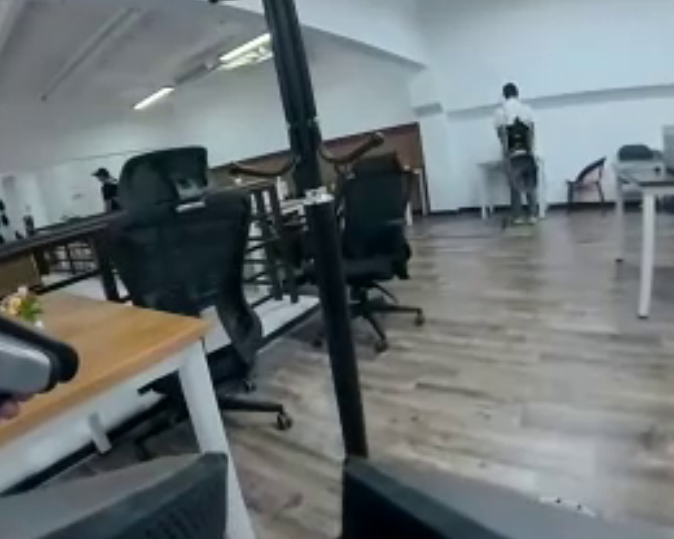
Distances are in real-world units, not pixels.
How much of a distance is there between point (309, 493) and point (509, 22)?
5.322m

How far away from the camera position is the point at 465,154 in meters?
5.153

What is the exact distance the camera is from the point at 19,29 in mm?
3316

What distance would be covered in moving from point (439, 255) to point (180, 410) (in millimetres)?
2822

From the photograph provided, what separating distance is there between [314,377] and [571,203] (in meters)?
4.291

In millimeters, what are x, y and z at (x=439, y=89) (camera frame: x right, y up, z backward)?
(1407, 2400, -4987)

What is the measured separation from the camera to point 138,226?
103.5 centimetres

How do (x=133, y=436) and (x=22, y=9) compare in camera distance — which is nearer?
(x=133, y=436)

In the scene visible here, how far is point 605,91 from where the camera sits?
4008 mm

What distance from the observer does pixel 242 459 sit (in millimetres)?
1396

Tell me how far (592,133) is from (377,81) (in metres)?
2.942

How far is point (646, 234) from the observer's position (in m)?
1.816

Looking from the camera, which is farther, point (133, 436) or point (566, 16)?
point (566, 16)

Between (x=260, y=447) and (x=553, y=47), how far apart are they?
5.160 m

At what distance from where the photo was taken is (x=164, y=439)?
5.009 ft

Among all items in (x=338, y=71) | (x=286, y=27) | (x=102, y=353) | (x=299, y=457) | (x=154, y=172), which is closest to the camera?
(x=286, y=27)

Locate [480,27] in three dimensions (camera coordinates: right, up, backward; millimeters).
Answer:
(1868, 3021, -4420)

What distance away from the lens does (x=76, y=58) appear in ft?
14.588

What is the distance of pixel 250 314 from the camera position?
57.48 inches

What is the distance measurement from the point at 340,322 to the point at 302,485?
862 mm

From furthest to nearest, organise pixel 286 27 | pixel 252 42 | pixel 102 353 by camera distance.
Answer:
pixel 252 42
pixel 102 353
pixel 286 27

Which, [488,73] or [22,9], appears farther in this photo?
[488,73]

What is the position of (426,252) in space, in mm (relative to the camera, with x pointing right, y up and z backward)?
(881, 166, -3845)
